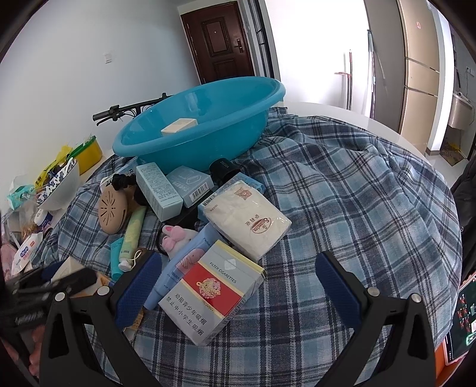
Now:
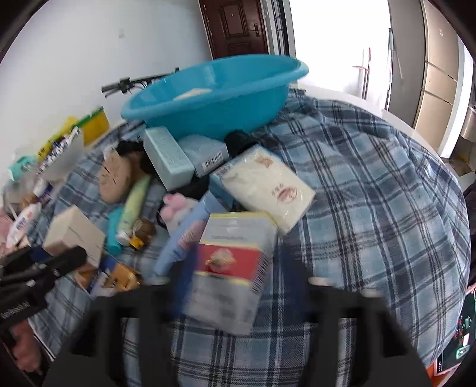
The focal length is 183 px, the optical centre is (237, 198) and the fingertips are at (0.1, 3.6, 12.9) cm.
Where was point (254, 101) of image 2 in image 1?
[235, 131]
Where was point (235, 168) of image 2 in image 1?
[215, 199]
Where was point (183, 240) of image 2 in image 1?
[181, 264]
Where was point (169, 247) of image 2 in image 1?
[167, 272]
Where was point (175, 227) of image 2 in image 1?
[174, 255]
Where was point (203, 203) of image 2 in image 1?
[202, 233]
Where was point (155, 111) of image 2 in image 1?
[143, 148]
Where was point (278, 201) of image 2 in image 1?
[251, 231]
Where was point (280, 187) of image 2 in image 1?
[256, 217]
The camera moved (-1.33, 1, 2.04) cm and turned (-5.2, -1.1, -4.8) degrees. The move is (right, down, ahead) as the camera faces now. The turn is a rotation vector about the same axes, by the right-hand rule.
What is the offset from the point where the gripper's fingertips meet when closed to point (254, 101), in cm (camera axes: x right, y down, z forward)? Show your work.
Match in image 1: (235, 131)
Lens distortion: too large to triangulate
Depth by eye ~ 20.9 cm
Right of the camera ~ 2.3 cm
Down from the camera ~ -12.4 cm
Offset = (right, down, depth) - fingertips = (2.3, -12.4, 20.9) - (0.1, 3.6, 12.9) = (2.2, -16.0, 8.0) cm
Between the fingers? no
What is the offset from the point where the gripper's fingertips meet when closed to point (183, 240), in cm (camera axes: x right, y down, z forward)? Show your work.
Match in image 1: (181, 264)
Lens distortion: small
With the camera's turn undone = (181, 264) rotated by (5.2, 1.1, 4.8) degrees = (182, 241)
Disparity in x = 182 - 183 = -1 px, too small to triangulate
Depth by eye ~ 14.9 cm
Right of the camera ~ -4.6 cm
Down from the camera ~ 3.5 cm
Offset = (right, down, depth) - fingertips = (-4.6, 3.5, 14.9) - (0.1, 3.6, 12.9) = (-4.7, -0.1, 2.0) cm
Between the fingers? no
